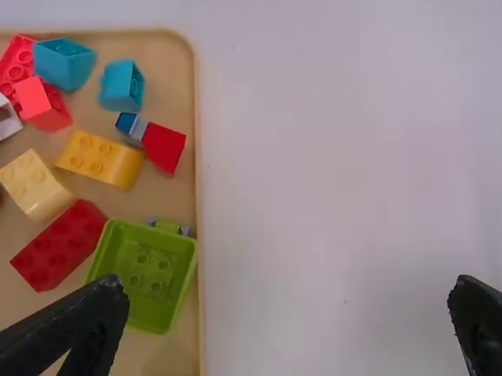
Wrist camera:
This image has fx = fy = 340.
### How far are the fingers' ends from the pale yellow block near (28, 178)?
25.4 centimeters.

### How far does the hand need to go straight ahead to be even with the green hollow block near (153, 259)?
12.5 centimeters.

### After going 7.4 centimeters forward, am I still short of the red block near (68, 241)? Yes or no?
Yes.

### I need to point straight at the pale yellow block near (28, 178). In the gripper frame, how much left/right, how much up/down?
Left 19.6 centimeters, down 4.5 centimeters.

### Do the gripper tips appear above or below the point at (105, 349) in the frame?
Above.

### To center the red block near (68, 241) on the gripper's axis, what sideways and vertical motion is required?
Left 16.2 centimeters, down 8.4 centimeters.

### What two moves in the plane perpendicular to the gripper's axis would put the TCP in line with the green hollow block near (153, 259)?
Left 9.8 centimeters, down 9.5 centimeters.

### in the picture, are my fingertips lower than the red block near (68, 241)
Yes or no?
Yes.

